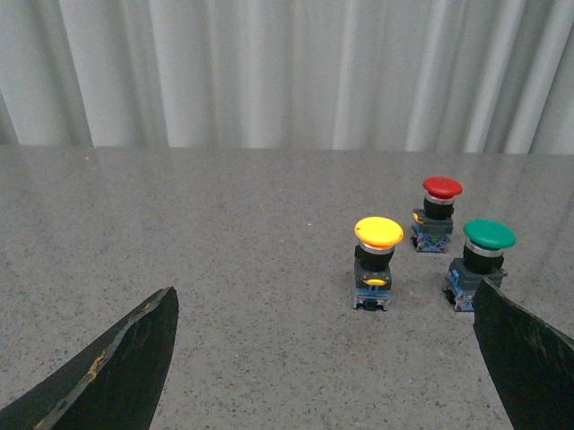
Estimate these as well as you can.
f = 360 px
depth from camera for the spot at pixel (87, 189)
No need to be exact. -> 52 cm
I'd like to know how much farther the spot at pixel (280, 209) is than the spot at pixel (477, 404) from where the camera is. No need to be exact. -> 24 cm
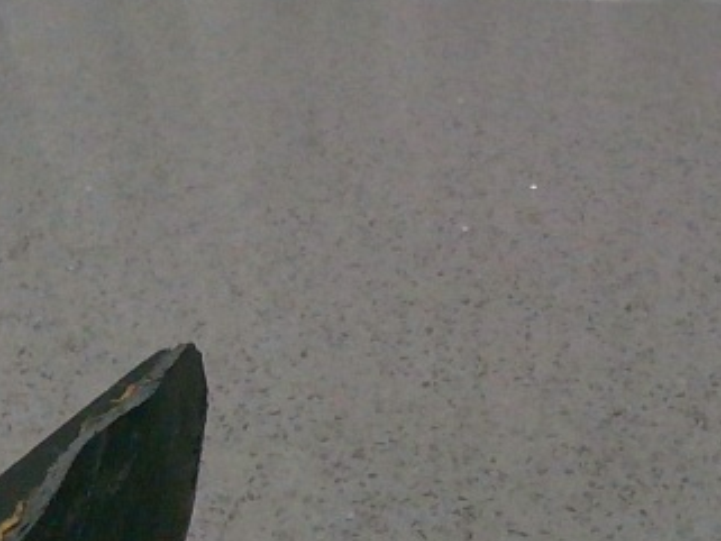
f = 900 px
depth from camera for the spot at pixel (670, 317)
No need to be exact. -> 34 cm
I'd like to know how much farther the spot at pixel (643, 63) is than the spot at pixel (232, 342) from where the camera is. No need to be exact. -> 20 cm
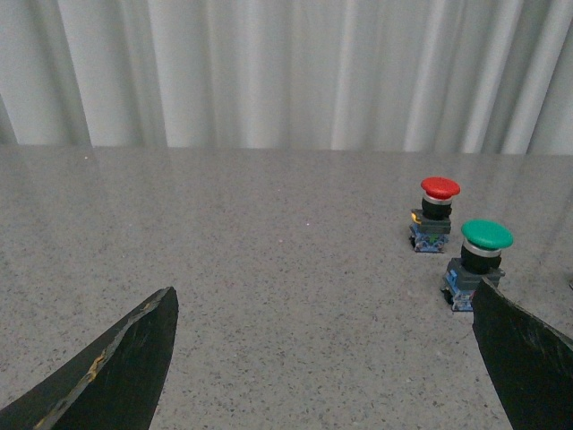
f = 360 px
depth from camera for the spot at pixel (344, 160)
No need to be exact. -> 64 cm
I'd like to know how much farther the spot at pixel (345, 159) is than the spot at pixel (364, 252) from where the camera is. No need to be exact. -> 26 cm
